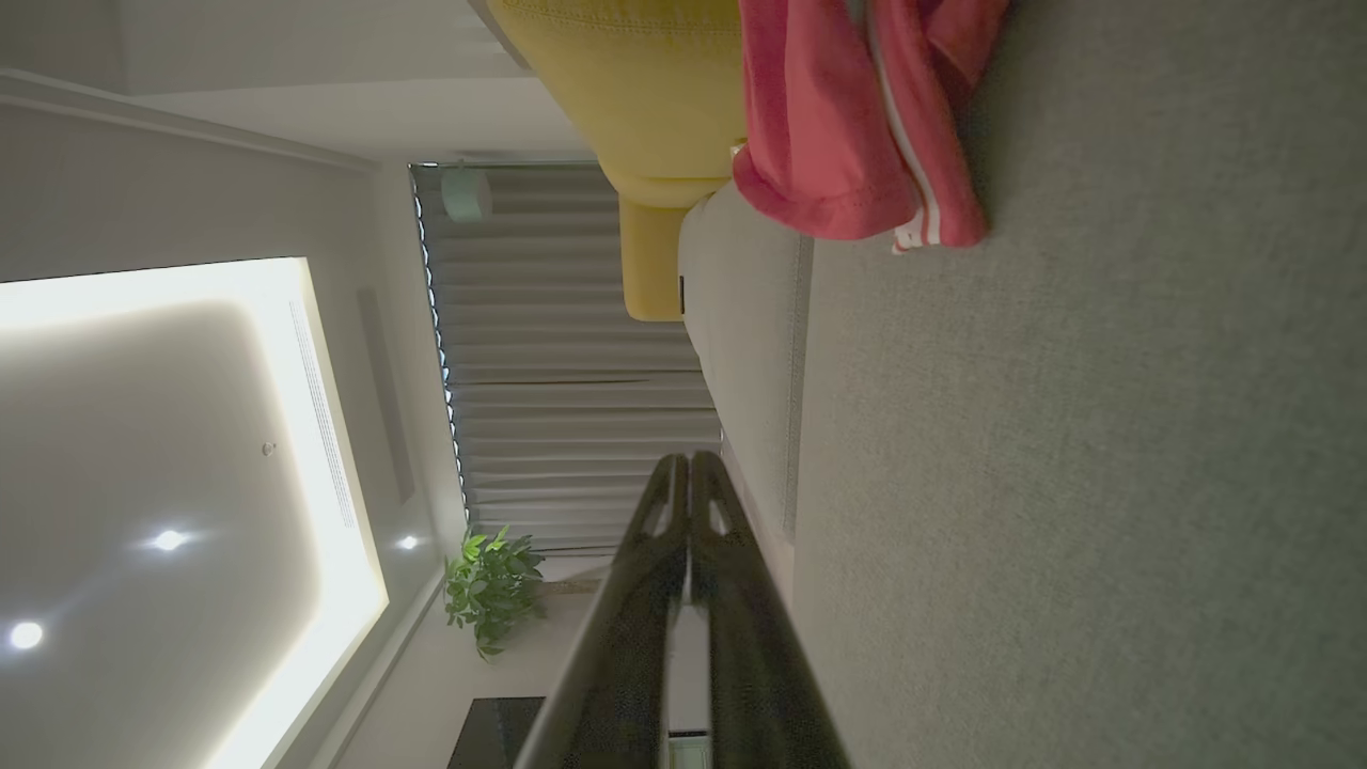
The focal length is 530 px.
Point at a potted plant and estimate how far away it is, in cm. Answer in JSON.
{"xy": [491, 575], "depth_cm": 349.1}
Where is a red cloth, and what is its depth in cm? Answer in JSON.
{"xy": [851, 169], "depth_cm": 18.4}
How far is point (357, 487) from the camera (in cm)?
298.1
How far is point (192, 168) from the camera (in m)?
2.07
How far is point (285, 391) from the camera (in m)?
2.54
